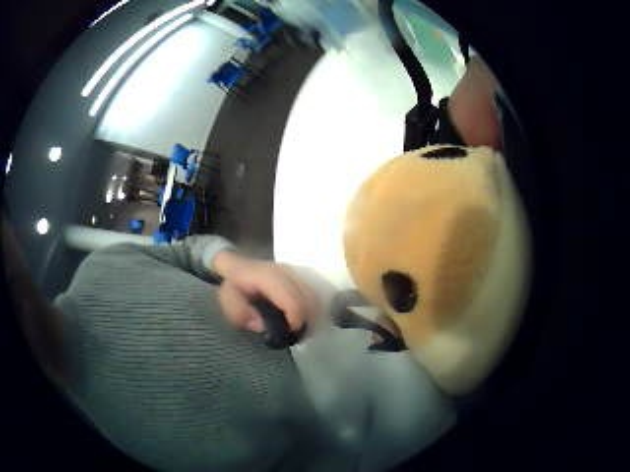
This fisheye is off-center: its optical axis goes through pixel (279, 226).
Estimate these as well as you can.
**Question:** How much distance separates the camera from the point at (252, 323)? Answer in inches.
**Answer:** The estimated depth of the point at (252, 323) from the camera is 6.7 in.

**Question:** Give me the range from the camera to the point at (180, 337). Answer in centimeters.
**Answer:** Along the camera's viewing axis, the point at (180, 337) is 13.3 cm out.

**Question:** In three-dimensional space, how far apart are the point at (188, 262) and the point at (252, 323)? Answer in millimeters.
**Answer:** The estimated distance from the point at (252, 323) to the point at (188, 262) is 261 mm.

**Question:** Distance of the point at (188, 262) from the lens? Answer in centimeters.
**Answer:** Relative to the camera, the point at (188, 262) sits at a depth of 34.0 cm.

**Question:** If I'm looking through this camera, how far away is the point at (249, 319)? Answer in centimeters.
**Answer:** The range from the camera to the point at (249, 319) is 17.0 cm.

